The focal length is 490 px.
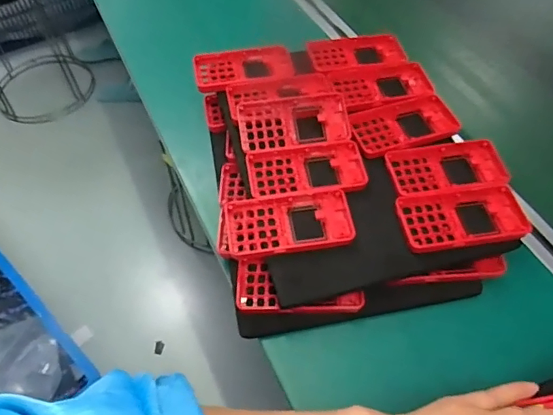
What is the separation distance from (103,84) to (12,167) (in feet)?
1.555

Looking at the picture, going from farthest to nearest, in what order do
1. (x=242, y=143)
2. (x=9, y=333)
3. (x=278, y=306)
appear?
(x=9, y=333), (x=242, y=143), (x=278, y=306)

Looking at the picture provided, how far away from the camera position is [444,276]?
0.479 m

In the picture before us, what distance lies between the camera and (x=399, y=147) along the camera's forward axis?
549mm

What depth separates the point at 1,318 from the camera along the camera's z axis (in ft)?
3.598

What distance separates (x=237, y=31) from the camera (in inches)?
59.74

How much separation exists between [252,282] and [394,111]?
0.871ft

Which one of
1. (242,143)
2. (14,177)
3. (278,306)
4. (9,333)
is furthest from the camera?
(14,177)

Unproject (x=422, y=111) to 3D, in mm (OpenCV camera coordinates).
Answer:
(172, -114, 573)

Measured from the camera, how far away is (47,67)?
1.918 meters

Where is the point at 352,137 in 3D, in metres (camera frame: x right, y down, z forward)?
(0.086, -0.078, 0.544)

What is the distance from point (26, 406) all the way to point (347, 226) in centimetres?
30.4

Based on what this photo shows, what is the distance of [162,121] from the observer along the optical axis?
1667mm

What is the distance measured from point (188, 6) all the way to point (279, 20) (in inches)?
11.09

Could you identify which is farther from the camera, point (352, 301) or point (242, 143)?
point (242, 143)

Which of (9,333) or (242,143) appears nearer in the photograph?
(242,143)

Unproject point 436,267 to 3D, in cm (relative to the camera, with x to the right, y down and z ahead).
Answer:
(15.5, 5.8, 47.0)

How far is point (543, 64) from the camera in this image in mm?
777

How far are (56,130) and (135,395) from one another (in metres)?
1.711

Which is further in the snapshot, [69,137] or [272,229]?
[69,137]

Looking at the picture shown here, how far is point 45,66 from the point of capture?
1914mm

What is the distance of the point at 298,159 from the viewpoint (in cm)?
53.1

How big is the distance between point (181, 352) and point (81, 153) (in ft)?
3.012
